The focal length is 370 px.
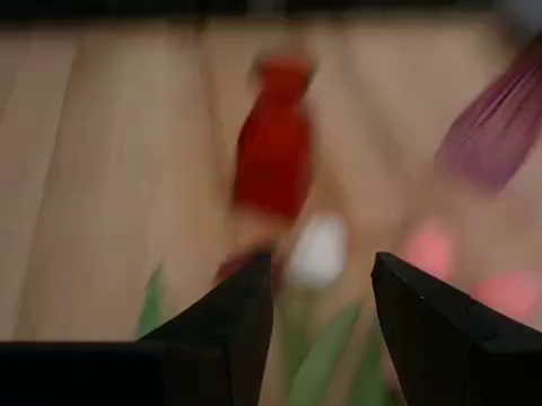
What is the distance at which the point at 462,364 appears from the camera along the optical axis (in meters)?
0.059

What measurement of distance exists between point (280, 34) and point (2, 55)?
0.286 metres

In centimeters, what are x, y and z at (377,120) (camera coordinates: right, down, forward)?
(10.2, -7.9, 34.5)

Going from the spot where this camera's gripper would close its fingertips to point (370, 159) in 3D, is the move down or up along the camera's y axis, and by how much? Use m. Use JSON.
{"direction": "up", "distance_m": 0.057}

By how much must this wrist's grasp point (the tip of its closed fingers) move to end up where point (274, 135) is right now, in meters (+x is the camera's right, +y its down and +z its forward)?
(-0.014, -0.060, 0.115)

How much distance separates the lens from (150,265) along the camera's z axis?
24.7cm

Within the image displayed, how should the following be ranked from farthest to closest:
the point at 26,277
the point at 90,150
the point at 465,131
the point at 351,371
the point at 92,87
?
1. the point at 92,87
2. the point at 90,150
3. the point at 465,131
4. the point at 26,277
5. the point at 351,371

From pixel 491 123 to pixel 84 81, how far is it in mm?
357

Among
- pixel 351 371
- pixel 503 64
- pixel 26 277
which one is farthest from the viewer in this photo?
pixel 503 64

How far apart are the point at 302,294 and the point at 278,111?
4.61 inches

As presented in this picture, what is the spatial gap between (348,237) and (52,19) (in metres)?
0.399

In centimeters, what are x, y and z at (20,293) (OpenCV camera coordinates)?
(-15.4, 5.6, 23.3)

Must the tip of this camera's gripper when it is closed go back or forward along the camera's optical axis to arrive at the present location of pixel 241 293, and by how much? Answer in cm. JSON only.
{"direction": "back", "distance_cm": 3.2}

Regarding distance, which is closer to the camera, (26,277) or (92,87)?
(26,277)

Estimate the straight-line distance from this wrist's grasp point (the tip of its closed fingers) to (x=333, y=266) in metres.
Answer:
0.140

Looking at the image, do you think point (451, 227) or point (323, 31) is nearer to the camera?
point (451, 227)

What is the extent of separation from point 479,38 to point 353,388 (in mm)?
451

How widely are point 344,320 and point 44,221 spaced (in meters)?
0.217

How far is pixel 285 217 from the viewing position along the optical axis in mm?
268

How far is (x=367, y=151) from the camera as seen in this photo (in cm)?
31.8

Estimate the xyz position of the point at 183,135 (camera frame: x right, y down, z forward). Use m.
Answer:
(-0.075, -0.058, 0.320)

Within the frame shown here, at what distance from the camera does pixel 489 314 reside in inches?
2.57

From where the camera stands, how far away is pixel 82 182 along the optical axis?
28.6cm

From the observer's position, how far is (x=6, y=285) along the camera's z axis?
0.772 feet

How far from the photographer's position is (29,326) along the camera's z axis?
0.724 ft

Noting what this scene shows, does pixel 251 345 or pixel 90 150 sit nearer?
pixel 251 345

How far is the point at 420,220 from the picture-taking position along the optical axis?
277 mm
